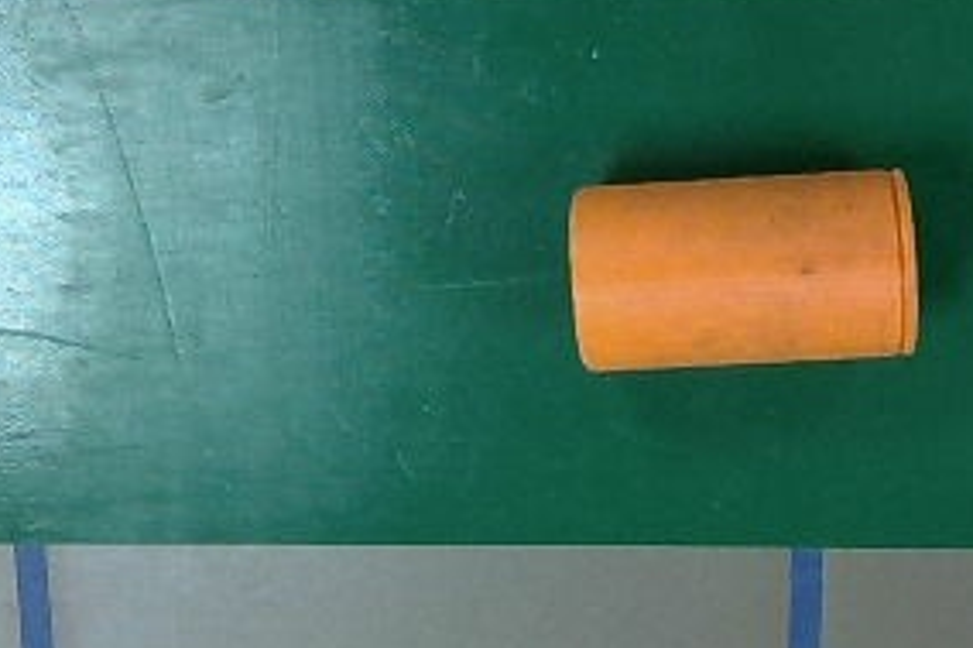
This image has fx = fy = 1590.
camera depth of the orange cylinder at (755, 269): 0.38 m
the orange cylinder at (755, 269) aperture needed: 0.04 m
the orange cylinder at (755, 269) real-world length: 0.08 m
